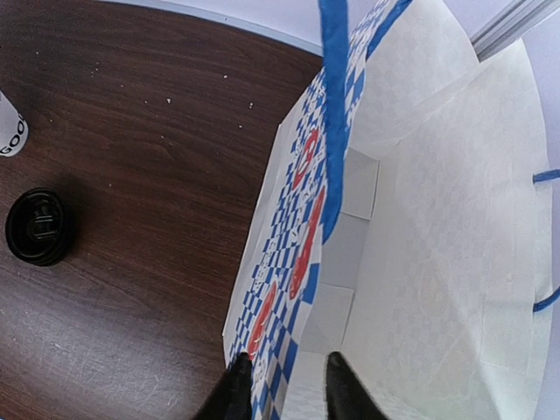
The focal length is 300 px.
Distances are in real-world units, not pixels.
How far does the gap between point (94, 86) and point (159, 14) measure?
16.2 centimetres

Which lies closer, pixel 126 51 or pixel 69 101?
pixel 69 101

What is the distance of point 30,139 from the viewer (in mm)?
309

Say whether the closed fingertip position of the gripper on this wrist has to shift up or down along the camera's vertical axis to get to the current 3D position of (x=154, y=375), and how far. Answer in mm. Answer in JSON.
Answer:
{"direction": "down", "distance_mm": 150}

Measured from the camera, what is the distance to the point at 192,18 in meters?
0.394

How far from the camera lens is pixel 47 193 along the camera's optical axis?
0.892 ft

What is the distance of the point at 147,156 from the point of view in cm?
34.4

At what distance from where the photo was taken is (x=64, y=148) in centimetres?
32.0

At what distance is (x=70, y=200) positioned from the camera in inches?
12.29

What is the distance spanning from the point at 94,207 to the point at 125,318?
0.142m

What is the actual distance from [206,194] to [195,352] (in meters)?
0.192

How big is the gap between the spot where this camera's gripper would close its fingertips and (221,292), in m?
0.260

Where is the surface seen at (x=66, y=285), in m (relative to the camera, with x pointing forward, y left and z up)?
(0.293, 0.273, -0.097)

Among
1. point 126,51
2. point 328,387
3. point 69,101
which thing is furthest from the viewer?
point 126,51

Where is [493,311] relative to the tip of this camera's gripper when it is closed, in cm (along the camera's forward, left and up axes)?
(11.3, -18.2, -3.7)

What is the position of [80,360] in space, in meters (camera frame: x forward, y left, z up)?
(0.279, 0.258, -0.192)

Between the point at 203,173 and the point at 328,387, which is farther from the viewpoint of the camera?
the point at 203,173

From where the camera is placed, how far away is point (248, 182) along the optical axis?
1.202 ft

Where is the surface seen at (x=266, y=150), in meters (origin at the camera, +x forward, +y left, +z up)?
(0.380, 0.023, 0.074)

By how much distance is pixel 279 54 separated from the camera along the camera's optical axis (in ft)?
1.351

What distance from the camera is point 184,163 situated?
0.353 m

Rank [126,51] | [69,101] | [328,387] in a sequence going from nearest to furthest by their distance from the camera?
[328,387], [69,101], [126,51]

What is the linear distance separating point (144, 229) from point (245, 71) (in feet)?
0.843

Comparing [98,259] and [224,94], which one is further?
[224,94]

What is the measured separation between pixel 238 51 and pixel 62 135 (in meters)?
0.283

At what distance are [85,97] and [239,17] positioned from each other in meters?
0.278

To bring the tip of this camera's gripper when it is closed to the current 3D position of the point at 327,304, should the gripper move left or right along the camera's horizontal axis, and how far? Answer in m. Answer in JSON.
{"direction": "right", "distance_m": 0.052}
